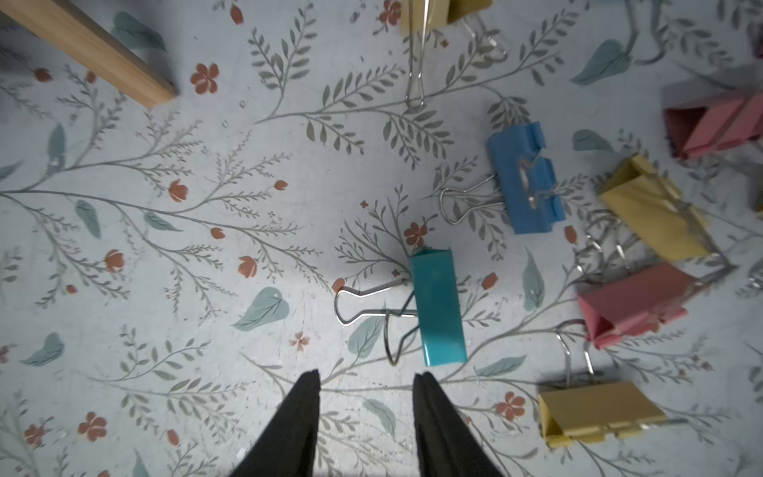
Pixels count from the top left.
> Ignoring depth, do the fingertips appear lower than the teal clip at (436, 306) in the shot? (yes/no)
Yes.
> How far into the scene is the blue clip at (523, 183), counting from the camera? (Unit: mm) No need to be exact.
Roughly 139mm from the viewpoint.
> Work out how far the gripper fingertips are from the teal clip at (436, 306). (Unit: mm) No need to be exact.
approx 48mm
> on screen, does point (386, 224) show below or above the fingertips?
In the image, point (386, 224) is above the fingertips.
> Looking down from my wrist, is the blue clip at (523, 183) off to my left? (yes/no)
No.
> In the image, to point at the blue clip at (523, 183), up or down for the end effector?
Move the hand up.
